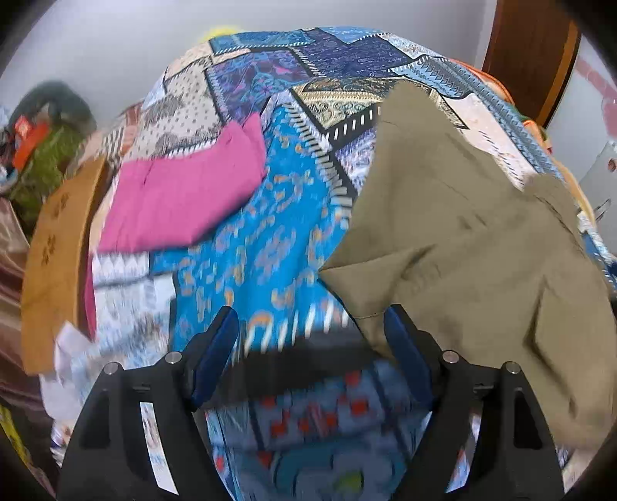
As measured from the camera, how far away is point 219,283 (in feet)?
0.56

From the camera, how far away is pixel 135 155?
0.32 m

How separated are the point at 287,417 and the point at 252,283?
8.7 centimetres

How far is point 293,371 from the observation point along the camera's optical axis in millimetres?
109

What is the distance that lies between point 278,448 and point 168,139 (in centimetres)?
44.0

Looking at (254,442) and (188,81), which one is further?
(188,81)

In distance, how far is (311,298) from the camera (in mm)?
127

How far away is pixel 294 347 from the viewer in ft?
0.38

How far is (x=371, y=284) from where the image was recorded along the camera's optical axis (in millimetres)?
115

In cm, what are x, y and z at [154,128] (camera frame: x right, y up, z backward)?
(-29.1, 22.3, -33.0)

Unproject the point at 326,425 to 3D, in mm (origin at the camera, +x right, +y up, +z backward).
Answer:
(8, -85, -89)

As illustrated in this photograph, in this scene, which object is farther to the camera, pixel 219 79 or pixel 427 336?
pixel 219 79

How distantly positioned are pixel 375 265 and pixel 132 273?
10.29 inches

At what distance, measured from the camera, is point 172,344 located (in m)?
0.19

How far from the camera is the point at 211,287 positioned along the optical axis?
0.19 m

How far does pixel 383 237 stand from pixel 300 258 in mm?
52

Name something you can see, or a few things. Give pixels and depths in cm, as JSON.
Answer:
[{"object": "pink garment", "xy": [181, 193], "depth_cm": 26.3}]

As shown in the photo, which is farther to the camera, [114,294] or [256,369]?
[114,294]
